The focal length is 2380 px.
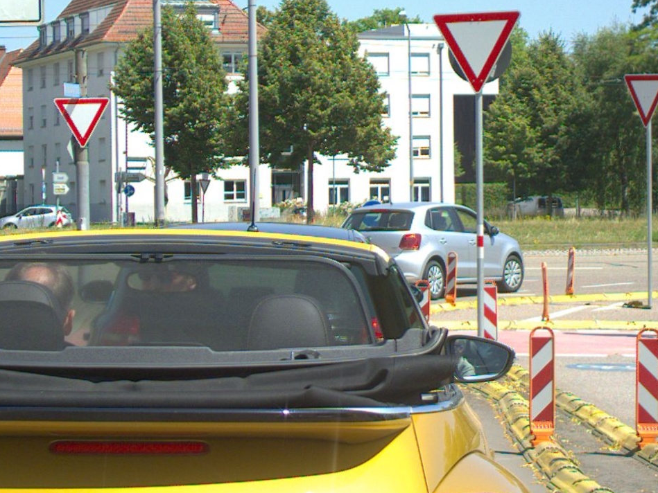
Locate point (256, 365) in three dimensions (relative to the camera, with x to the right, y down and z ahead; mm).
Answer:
(-176, 285, 5713)

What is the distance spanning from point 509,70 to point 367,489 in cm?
1714

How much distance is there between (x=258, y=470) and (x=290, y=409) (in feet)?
0.82

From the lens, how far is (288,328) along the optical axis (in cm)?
572

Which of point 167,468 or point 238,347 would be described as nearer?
point 167,468

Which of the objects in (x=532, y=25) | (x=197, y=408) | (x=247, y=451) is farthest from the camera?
(x=532, y=25)

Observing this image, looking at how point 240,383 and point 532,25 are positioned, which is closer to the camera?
point 240,383

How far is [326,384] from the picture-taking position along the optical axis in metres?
4.78

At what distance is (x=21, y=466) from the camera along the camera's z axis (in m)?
4.49

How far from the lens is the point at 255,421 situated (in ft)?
15.5

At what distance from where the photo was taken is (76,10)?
83.6 ft

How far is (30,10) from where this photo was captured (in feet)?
83.5

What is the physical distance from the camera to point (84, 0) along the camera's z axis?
83.6 ft

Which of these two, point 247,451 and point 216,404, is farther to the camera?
point 216,404

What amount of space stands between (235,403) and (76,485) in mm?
380

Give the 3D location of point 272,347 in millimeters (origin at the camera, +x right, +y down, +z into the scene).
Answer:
(-137, 244, 5734)

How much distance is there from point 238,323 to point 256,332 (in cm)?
5

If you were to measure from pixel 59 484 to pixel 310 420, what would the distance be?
514mm

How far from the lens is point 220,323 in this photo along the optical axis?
5.72 m

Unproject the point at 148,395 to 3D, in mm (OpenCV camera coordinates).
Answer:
(-356, 292, 4691)

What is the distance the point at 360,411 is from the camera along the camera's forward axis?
4.78m

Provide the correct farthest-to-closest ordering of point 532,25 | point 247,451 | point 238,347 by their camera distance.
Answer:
point 532,25
point 238,347
point 247,451

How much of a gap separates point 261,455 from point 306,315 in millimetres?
1303
